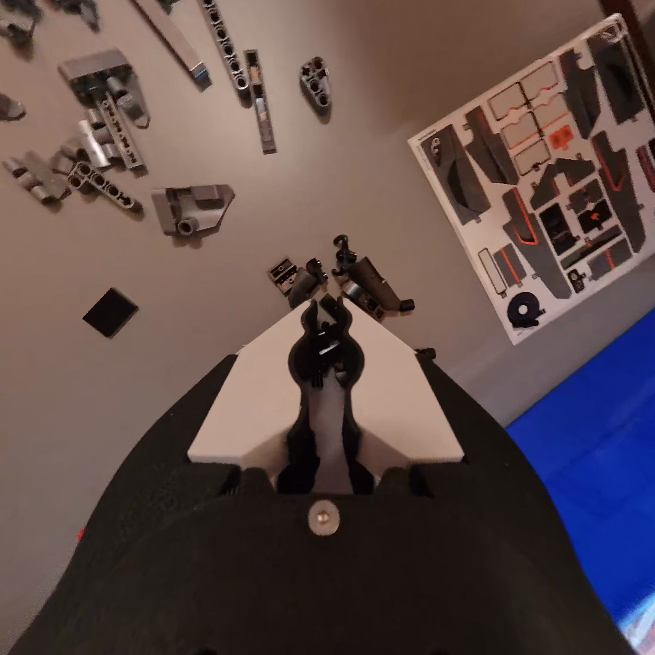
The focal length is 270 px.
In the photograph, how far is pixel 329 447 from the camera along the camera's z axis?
18.1 centimetres

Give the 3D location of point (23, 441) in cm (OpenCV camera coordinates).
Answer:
(-17.5, 6.6, 15.8)

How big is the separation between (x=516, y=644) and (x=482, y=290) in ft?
0.584

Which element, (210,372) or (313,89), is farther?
(313,89)

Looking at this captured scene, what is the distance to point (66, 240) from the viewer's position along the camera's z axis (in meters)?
0.150

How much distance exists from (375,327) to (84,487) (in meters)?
0.199

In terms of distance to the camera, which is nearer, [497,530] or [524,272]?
[497,530]

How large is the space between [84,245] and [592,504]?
0.284 m

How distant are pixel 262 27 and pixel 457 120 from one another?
0.123 m

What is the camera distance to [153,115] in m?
0.149

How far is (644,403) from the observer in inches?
5.82

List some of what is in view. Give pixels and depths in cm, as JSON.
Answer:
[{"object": "blue bin", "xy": [584, 443], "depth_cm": 15.0}, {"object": "sticker sheet", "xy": [549, 184], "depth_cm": 18.0}]

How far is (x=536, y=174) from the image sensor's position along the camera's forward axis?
178 mm

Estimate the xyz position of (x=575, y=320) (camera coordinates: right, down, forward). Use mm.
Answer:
(173, -5, 192)

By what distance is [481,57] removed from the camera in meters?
0.166

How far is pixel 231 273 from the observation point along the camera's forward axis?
163 mm

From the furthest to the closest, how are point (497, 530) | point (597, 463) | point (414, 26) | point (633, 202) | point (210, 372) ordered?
point (633, 202) → point (414, 26) → point (597, 463) → point (210, 372) → point (497, 530)

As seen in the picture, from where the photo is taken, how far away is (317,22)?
154 millimetres
